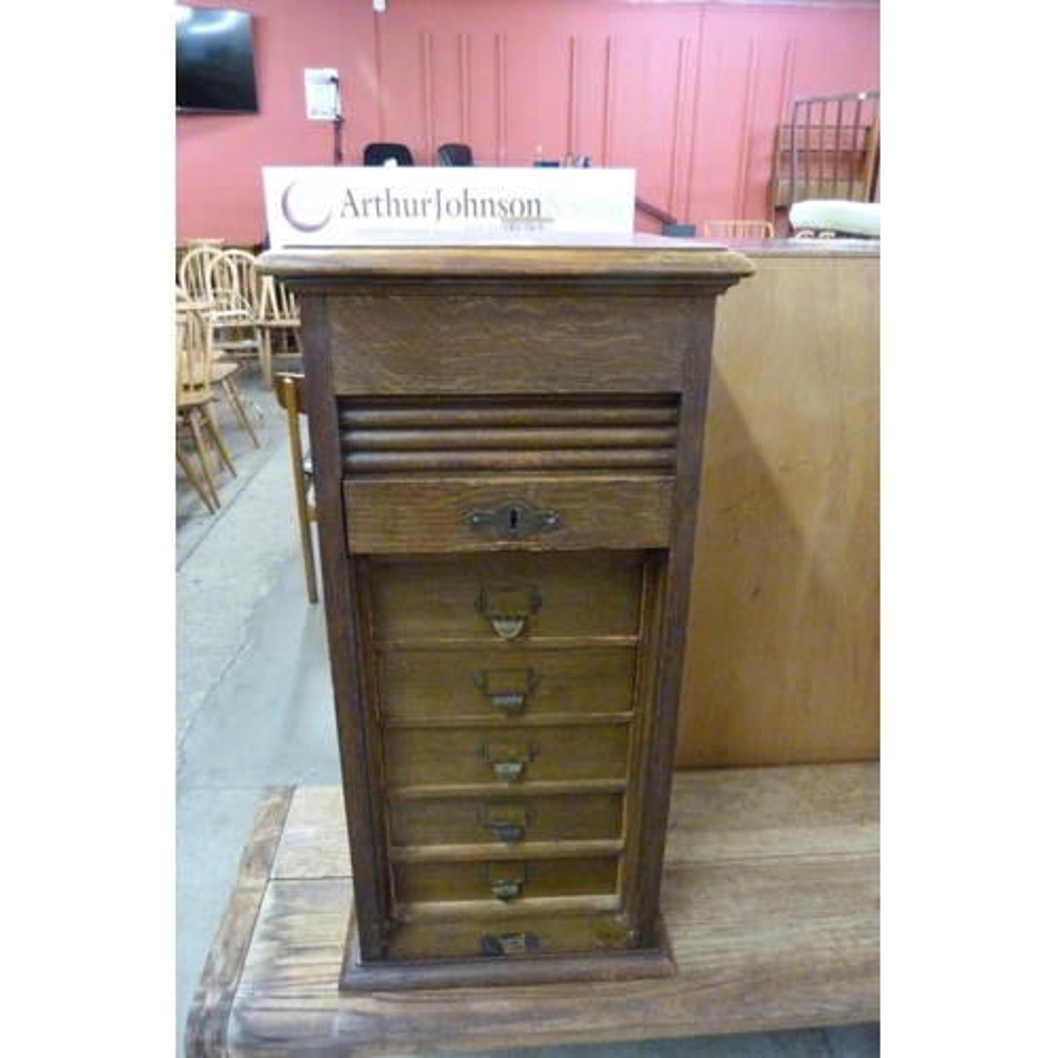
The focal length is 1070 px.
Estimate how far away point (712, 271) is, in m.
0.918
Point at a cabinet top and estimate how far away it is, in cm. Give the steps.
Position in the image: (508, 259)
Edge pixels: (259, 259), (750, 263)
Span in pixels = √((750 − 259)² + (263 − 259)²) = 491 px
Actual span ≈ 42.0 cm
Depth = focal length × actual span ÷ span in pixels = 1070 × 42.0 ÷ 491 = 91.5 cm
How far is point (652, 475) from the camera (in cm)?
98.7
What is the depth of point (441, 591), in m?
1.039
